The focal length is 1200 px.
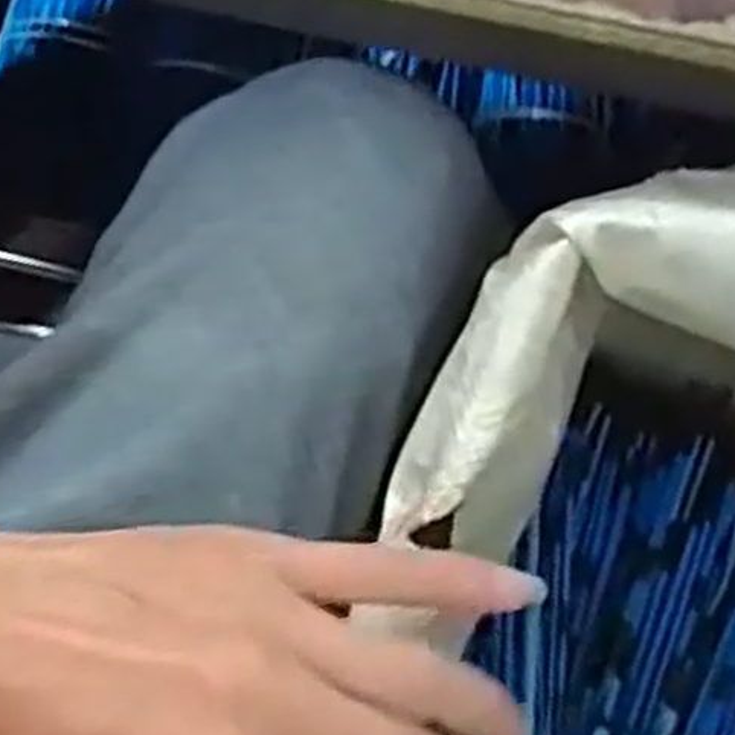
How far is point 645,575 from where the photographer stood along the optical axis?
571 mm

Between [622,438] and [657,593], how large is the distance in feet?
0.242

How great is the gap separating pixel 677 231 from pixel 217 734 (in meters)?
0.185

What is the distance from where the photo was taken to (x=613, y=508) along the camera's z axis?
22.73 inches

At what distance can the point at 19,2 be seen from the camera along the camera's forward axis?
103.5 centimetres

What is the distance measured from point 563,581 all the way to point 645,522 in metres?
0.052

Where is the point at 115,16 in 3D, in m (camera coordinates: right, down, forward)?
(-0.220, -0.306, 1.020)

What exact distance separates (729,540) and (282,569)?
0.329 meters

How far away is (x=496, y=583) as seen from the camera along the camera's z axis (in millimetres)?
316

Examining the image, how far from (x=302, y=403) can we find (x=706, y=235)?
0.446 ft

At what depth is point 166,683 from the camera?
27.7 centimetres

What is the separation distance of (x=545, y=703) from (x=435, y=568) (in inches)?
10.31

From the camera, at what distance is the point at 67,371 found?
0.412 m

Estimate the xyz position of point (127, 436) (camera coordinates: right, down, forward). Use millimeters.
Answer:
(-78, 22, 394)

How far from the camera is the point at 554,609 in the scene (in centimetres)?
56.0

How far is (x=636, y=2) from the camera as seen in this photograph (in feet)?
1.077

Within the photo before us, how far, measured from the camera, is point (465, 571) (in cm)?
31.3

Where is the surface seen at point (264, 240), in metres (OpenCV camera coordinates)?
(-0.033, -0.041, 0.385)

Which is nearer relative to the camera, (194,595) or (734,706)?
(194,595)
